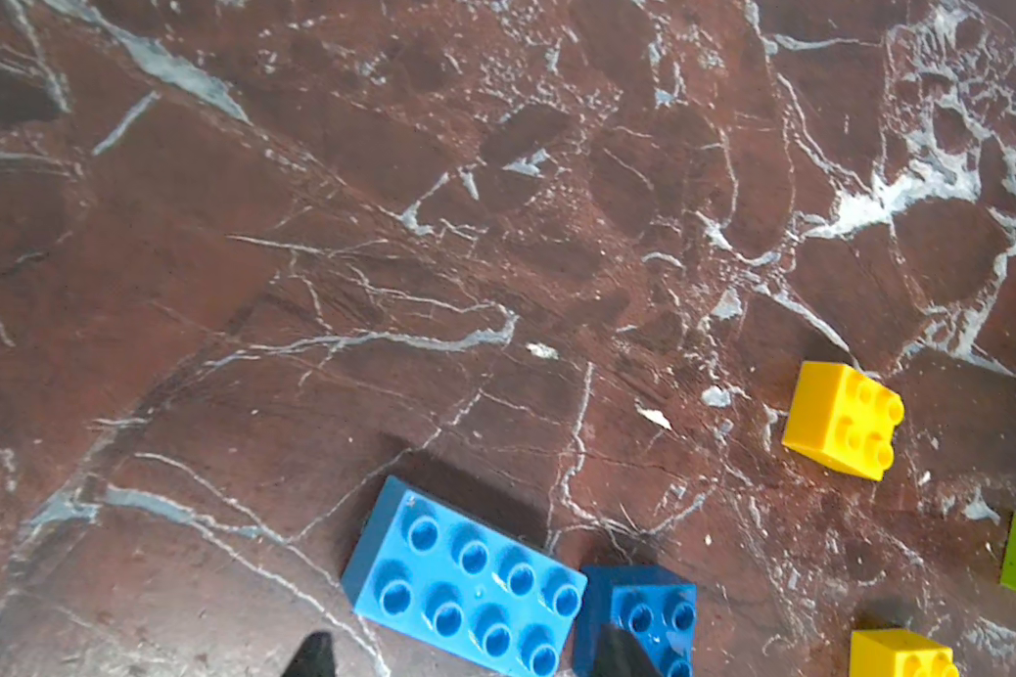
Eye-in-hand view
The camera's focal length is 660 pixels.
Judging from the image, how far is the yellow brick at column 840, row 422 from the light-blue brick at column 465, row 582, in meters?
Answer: 0.149 meters
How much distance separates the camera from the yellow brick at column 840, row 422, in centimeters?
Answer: 23.6 centimeters
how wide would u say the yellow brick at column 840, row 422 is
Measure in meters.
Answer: 0.038 meters
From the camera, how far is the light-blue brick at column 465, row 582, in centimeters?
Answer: 18.0 centimeters
